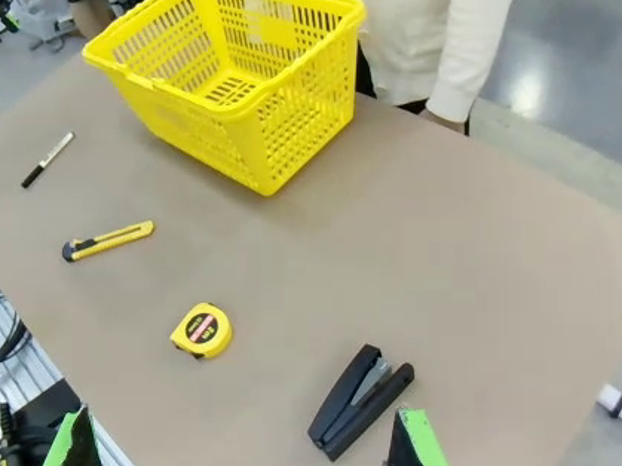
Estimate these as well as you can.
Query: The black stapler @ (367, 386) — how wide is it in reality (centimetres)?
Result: About 5.3 centimetres, judging by the image.
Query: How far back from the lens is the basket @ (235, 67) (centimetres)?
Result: 89.7 centimetres.
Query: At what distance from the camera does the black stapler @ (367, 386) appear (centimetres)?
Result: I'd estimate 51.2 centimetres.
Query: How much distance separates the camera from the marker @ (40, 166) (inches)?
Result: Around 36.0 inches.
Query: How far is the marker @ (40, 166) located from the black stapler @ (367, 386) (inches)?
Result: My estimate is 27.2 inches.
